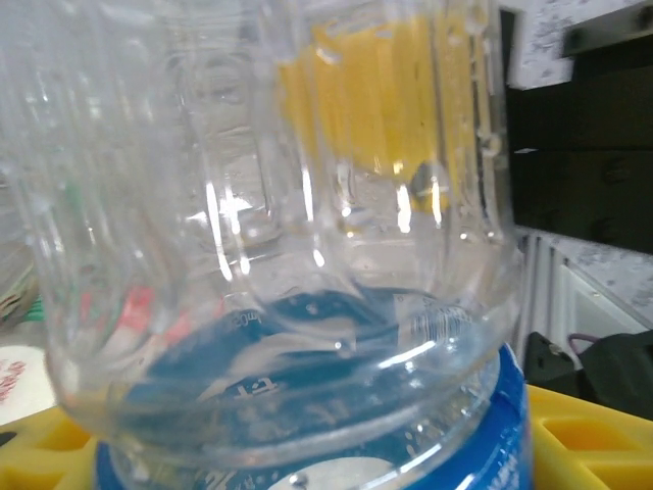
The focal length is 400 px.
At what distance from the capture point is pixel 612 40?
113mm

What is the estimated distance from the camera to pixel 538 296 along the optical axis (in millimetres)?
564

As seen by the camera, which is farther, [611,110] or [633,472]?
[611,110]

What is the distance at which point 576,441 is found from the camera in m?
0.063

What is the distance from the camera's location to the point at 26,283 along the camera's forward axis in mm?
249

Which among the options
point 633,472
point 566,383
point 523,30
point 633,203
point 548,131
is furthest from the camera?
point 523,30

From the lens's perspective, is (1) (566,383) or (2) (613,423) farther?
(1) (566,383)

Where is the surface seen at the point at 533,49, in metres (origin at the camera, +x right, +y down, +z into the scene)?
(0.262, -0.254, 0.514)

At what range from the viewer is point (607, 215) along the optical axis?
108 mm

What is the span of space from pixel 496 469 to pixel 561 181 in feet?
0.307

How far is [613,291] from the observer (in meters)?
0.652

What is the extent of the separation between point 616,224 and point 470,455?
8.1 centimetres

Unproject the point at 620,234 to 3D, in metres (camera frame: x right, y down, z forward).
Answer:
(0.077, -0.003, 0.105)

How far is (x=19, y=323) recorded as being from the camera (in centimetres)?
23.4

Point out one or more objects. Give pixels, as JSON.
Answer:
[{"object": "clear bottle", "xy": [277, 235]}]

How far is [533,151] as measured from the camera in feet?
0.420
